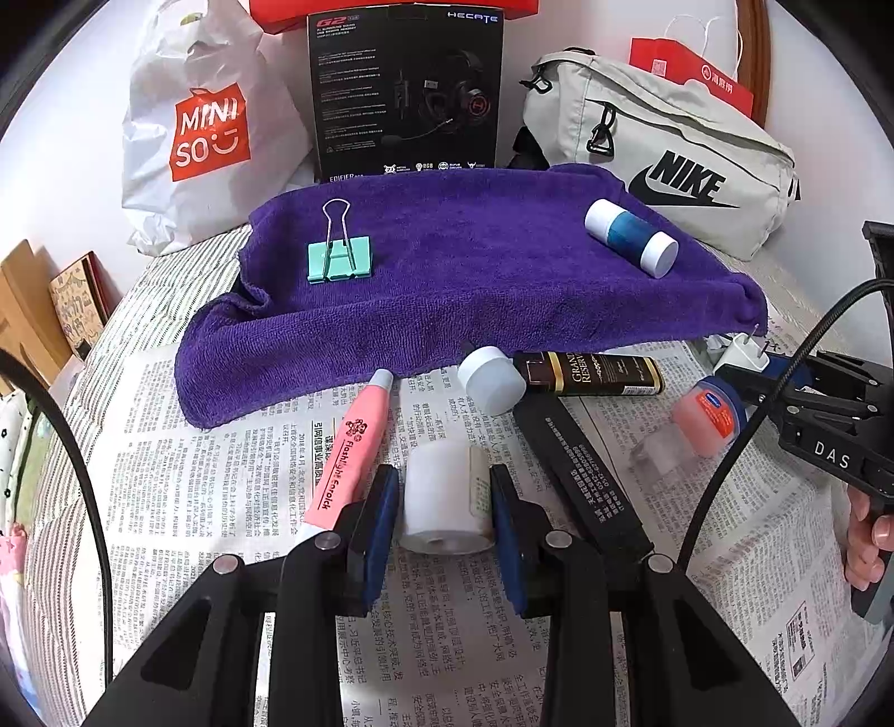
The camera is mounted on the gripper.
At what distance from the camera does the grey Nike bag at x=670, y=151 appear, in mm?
Estimated at 242 millimetres.
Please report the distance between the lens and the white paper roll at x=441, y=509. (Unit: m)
I'd say 0.094 metres.
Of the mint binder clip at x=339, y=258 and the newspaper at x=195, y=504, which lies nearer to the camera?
The newspaper is in front.
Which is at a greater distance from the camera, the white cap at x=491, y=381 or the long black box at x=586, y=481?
The white cap is more distant.
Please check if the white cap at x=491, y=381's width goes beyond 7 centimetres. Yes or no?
No.
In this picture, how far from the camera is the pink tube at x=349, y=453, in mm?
123 millimetres, roughly.
